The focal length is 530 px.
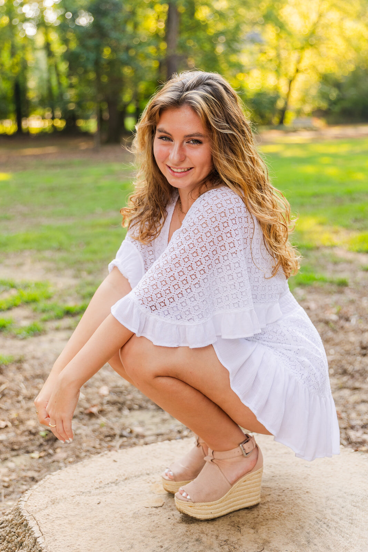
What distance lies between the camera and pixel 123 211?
252 cm

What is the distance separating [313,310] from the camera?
436 centimetres

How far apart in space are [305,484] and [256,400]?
65 cm

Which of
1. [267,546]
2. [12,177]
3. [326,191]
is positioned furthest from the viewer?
[12,177]

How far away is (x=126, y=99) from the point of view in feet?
65.4

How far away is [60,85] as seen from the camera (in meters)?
26.1

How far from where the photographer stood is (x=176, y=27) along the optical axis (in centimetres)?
1727

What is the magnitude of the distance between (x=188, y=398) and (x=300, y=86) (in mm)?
30992

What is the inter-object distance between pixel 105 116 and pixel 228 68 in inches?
260

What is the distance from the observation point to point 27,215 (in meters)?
8.29

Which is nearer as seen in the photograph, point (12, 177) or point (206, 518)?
point (206, 518)

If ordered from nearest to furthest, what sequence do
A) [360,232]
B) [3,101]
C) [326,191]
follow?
[360,232], [326,191], [3,101]

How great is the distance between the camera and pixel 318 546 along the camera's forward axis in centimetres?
194

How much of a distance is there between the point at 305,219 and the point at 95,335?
18.9 feet

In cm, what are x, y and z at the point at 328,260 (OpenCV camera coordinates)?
(152, -16, 561)

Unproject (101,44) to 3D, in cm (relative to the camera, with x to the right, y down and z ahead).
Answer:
(-239, -674, 1551)

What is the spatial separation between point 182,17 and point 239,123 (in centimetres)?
1869

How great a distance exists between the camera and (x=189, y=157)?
2076 mm

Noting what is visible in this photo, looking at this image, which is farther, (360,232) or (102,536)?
(360,232)

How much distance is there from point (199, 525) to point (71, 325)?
243 cm

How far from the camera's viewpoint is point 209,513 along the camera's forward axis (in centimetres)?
209

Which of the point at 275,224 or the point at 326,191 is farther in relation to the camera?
the point at 326,191

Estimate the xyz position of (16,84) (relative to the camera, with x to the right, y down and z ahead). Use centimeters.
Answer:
(-810, -925, 2569)
